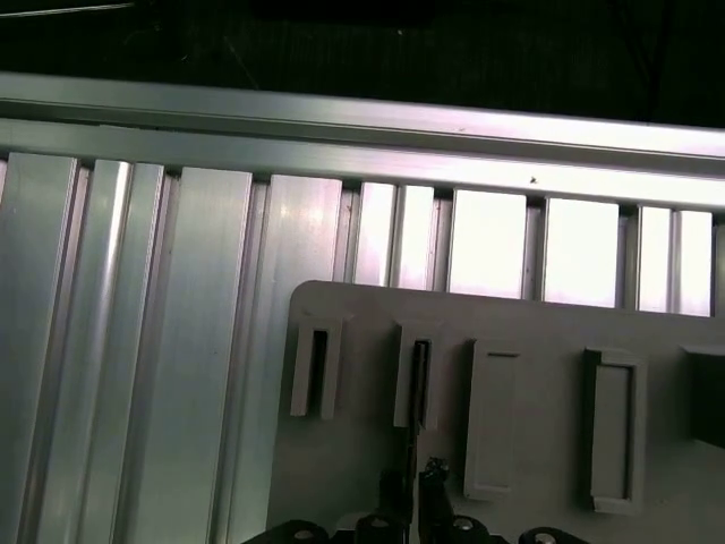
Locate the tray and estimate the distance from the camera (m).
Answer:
(534, 322), 0.180 m

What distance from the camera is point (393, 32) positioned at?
0.993 m

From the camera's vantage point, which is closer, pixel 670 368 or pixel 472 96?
pixel 670 368

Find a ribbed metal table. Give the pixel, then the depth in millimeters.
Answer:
(171, 339), 186 millimeters

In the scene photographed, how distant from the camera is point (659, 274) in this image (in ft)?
0.619

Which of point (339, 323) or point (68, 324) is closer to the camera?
point (339, 323)

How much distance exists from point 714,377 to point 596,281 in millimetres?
53

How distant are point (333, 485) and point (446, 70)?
3.250 feet

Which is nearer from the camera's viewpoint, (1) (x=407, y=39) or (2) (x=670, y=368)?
(2) (x=670, y=368)

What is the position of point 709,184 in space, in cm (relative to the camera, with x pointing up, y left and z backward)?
(4.0, -15.0, -19.2)

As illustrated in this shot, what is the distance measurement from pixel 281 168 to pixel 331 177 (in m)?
0.022

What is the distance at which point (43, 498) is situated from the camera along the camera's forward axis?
0.183 m

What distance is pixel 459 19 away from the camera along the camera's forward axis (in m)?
0.999

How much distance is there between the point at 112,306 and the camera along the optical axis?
0.613 ft

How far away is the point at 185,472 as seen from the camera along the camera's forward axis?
18.3 cm

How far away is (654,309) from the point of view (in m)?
0.187

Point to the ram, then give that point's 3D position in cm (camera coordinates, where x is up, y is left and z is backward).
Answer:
(417, 384), at (-3.9, -2.0, -16.2)

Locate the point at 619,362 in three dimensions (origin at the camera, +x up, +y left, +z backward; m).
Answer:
(-0.032, -0.098, -0.169)

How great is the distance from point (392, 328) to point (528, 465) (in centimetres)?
7.7

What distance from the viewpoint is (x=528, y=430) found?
178mm
